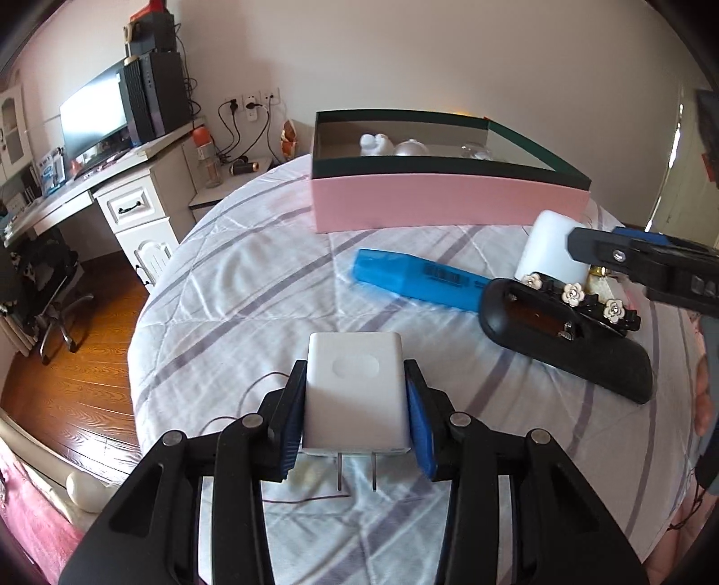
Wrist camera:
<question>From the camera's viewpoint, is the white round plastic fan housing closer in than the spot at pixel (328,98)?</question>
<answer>I don't see a white round plastic fan housing.</answer>
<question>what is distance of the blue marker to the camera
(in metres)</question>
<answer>From the look of it, the blue marker is 0.155 metres from the camera.</answer>
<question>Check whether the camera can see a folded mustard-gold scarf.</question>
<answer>No.</answer>
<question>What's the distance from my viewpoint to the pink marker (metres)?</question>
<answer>I'd need a view that shows the pink marker, and this one doesn't.</answer>
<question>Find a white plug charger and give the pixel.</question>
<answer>(354,386)</answer>
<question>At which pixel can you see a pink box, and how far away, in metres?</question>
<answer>(449,207), 0.210 metres</answer>
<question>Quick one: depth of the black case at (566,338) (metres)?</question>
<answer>Looking through the camera, the black case at (566,338) is about 0.112 metres away.</answer>
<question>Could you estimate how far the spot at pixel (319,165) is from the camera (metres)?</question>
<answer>From the viewpoint of this photo, the spot at pixel (319,165) is 0.180 metres away.</answer>
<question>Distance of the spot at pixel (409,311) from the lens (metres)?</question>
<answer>From where the picture was taken, the spot at pixel (409,311) is about 0.155 metres away.</answer>
